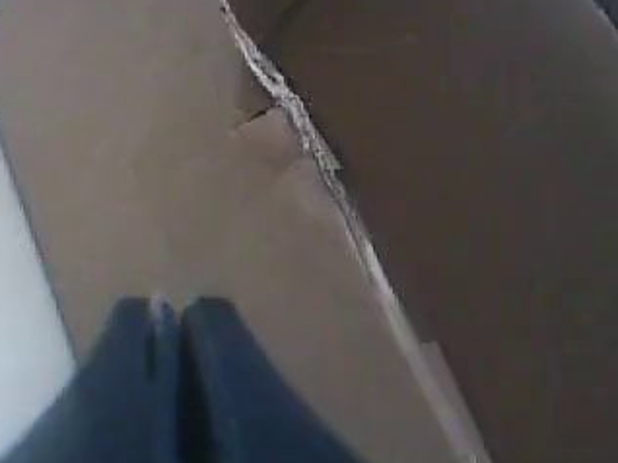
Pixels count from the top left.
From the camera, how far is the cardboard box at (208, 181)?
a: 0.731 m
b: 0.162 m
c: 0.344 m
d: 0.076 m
c

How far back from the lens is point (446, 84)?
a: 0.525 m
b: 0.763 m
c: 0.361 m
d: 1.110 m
a

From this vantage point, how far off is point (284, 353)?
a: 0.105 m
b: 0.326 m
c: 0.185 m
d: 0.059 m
b

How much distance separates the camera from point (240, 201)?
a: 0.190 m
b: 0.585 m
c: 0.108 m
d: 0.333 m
d

